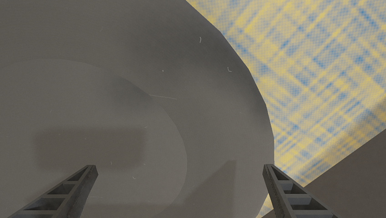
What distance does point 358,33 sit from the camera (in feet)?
0.407

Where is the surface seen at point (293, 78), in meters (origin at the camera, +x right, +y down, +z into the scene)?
(0.061, -0.018, 0.137)

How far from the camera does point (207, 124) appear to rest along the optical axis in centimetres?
14.2

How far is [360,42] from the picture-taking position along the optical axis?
0.126 metres

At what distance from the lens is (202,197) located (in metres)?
0.177

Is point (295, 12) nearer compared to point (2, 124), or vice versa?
point (295, 12)

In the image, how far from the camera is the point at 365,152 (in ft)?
1.696

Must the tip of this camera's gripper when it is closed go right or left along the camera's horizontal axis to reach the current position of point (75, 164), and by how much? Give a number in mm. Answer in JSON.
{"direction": "left", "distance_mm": 81}

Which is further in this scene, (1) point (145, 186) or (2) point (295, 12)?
(1) point (145, 186)

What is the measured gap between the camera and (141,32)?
113 millimetres

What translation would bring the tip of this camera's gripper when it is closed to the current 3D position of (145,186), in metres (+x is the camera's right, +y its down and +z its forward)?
(-0.030, 0.029, 0.059)

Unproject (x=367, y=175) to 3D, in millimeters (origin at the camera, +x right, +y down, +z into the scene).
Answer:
(374, 143, 488)

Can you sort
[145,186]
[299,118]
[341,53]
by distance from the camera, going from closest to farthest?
[341,53], [299,118], [145,186]

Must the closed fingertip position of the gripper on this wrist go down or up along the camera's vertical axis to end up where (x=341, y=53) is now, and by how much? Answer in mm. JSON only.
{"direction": "up", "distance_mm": 64}

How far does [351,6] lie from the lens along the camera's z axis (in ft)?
0.386

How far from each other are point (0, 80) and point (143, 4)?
10.4 cm

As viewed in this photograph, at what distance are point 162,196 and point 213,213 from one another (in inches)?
1.68

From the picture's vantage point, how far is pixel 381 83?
0.138 metres

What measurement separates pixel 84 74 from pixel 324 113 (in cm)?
15.2

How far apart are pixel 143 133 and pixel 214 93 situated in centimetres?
5.9

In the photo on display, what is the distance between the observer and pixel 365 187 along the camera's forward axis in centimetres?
47.8

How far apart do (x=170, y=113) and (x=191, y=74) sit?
34 mm

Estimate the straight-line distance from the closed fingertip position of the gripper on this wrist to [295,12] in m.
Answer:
0.103

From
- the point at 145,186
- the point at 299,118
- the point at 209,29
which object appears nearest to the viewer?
the point at 209,29

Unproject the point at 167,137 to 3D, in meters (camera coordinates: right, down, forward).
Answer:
(-0.017, 0.020, 0.155)

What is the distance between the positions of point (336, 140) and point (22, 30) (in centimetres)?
20.3
